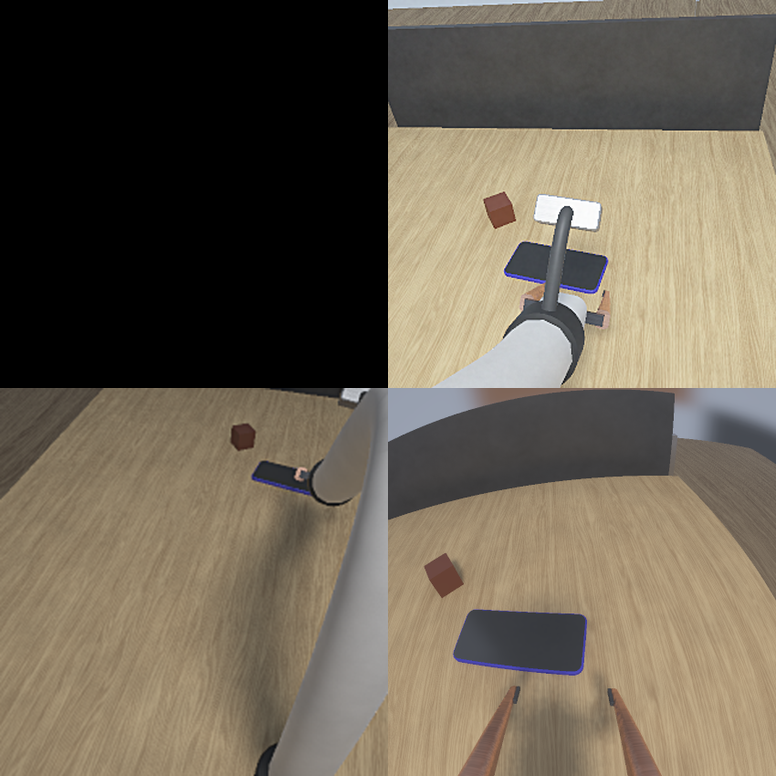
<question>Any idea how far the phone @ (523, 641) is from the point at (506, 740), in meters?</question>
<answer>0.113 m or so.</answer>
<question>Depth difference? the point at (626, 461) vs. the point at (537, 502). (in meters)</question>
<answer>Depth difference is 0.123 m.</answer>
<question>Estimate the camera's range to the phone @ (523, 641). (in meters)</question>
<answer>0.261 m from the camera.</answer>
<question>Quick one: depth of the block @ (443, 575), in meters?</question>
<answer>It's roughly 0.304 m from the lens.</answer>
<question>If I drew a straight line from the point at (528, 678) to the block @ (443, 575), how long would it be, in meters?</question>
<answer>Best guess: 0.193 m.</answer>
